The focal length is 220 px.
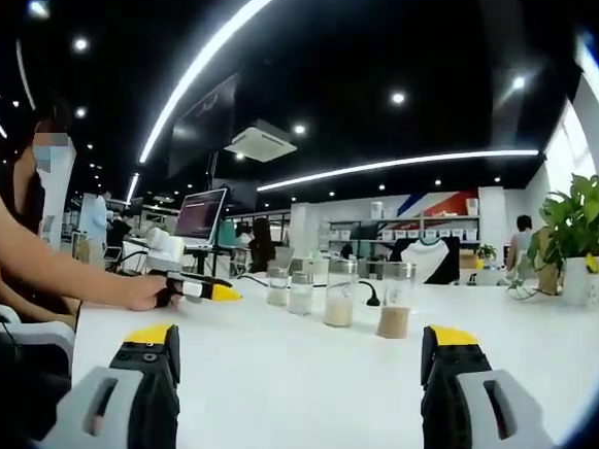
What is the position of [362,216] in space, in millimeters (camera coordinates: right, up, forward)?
(1709, 217, 5764)

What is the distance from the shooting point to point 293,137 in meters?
3.70

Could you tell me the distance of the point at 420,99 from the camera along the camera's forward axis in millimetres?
2312

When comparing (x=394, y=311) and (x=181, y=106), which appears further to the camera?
(x=181, y=106)

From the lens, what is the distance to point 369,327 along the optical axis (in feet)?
1.12

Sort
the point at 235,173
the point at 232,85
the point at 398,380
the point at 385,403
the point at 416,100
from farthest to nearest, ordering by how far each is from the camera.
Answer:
the point at 235,173, the point at 416,100, the point at 232,85, the point at 398,380, the point at 385,403

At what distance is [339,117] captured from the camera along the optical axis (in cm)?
308.3

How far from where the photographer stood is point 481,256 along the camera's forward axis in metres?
2.12

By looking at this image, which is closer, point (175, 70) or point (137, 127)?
point (175, 70)

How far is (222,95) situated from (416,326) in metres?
1.02

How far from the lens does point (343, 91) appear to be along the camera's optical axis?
8.094 ft

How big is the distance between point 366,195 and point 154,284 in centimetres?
607.1

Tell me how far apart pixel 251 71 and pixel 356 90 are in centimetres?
136.7

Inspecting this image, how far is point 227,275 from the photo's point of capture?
226.4 centimetres

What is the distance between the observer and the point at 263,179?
5624mm

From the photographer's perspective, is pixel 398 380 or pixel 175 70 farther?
pixel 175 70

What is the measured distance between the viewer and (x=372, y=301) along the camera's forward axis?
0.50 meters

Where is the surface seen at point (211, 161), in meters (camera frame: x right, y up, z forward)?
(-0.431, 0.315, 0.982)

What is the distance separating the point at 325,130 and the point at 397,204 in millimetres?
3017

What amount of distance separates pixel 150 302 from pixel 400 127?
380.5cm

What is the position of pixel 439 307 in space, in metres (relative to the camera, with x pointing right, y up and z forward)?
(0.366, -0.214, 0.452)

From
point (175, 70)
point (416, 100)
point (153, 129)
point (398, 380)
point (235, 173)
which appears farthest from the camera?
point (235, 173)

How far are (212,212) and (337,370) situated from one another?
2.542ft
